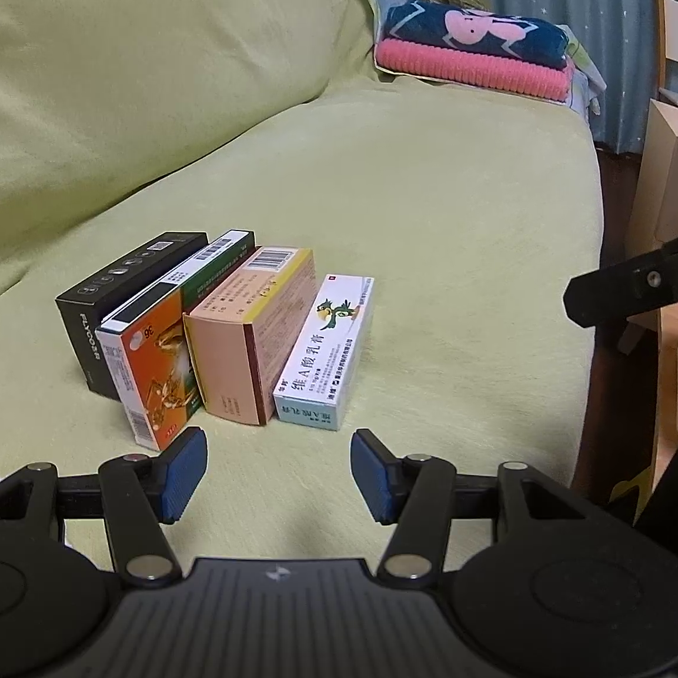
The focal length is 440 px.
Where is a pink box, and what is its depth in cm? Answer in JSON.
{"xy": [250, 334], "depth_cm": 23.3}
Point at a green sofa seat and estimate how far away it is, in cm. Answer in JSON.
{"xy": [426, 199], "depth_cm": 44.2}
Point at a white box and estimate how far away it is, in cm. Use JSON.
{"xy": [329, 346], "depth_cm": 28.2}
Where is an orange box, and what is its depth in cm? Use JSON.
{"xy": [156, 357], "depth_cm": 24.1}
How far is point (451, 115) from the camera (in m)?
0.650
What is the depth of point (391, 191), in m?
0.464
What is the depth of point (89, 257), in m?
0.496
